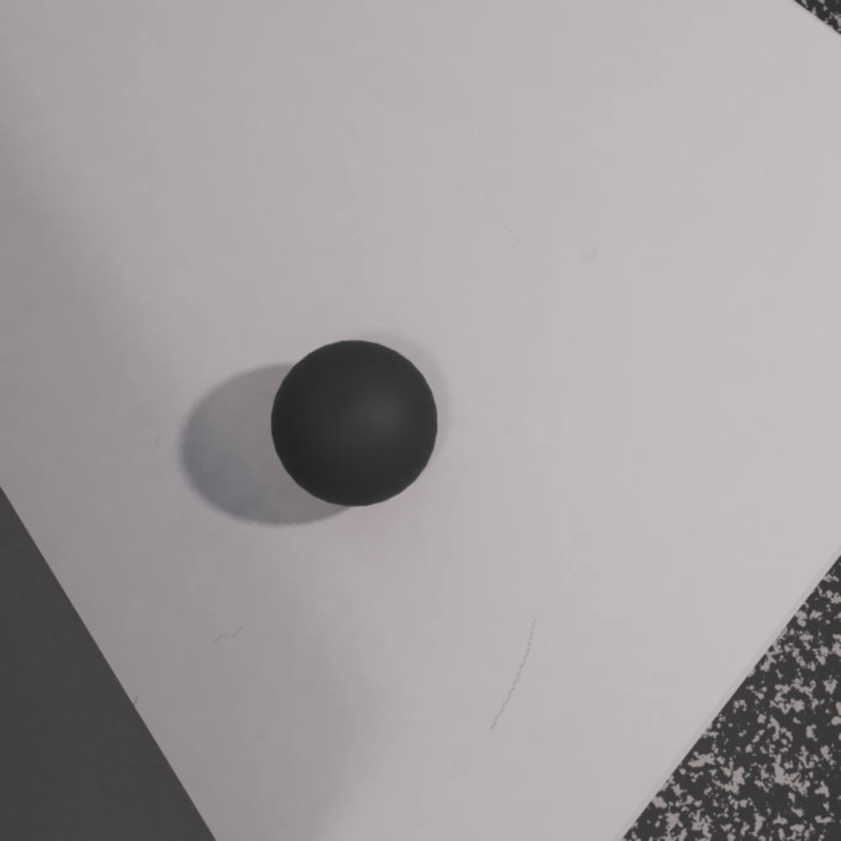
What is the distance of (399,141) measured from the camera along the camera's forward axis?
368mm

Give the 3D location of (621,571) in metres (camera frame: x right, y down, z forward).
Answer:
(0.050, 0.037, 0.346)

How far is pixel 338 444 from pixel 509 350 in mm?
64

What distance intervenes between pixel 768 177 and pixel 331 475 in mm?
144

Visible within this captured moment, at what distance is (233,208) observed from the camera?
364 millimetres

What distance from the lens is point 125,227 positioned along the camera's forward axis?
1.191 feet

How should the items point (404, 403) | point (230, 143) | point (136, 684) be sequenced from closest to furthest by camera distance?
point (404, 403) → point (136, 684) → point (230, 143)

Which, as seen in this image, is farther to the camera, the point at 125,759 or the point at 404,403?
the point at 404,403

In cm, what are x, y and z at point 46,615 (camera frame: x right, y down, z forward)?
(-8.3, 4.3, 30.9)

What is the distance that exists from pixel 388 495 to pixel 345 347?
3.6cm

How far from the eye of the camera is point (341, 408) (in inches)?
12.33

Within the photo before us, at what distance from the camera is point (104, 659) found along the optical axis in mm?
340

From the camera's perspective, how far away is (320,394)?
315 millimetres

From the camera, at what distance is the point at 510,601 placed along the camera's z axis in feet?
1.130

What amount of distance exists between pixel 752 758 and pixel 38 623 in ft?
2.566

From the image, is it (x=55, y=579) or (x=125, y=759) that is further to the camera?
(x=55, y=579)

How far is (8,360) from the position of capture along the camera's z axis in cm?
35.6
